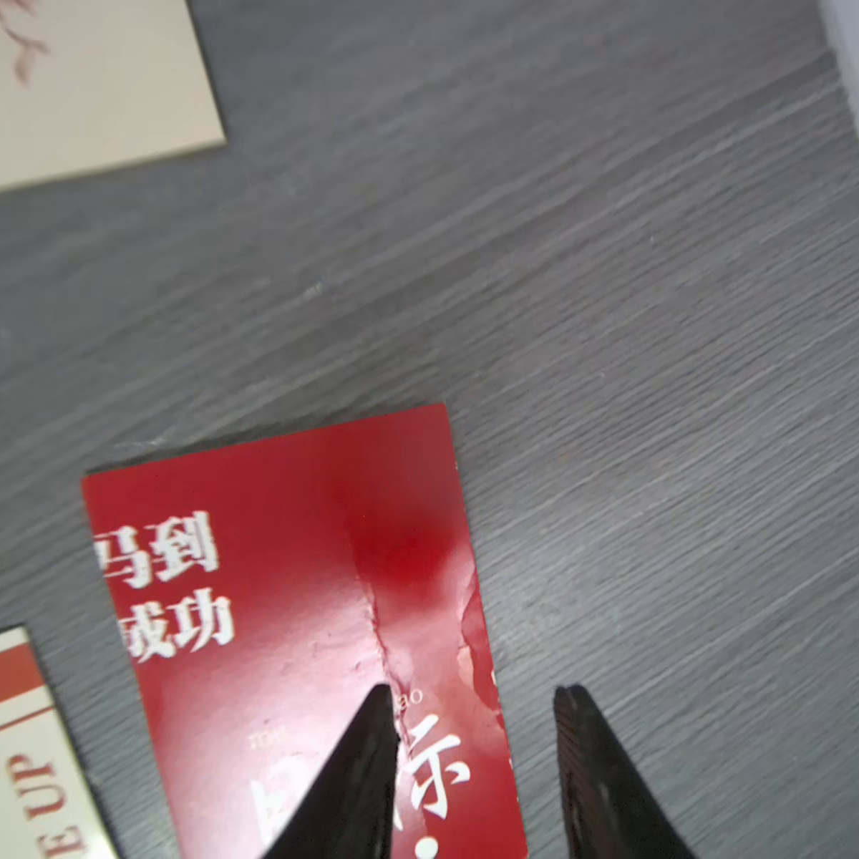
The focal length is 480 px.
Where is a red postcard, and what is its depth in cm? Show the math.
Location: (288, 562)
Endpoints: (142, 696), (485, 630)
Size in pixels = √((485 - 142)² + (696 - 630)²) = 349 px
True size ≈ 9.6 cm
Depth = focal length · true size / size in pixels = 480 · 9.6 / 349 = 13.2 cm
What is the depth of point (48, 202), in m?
0.121
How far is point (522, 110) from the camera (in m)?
0.138
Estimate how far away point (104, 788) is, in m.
0.133
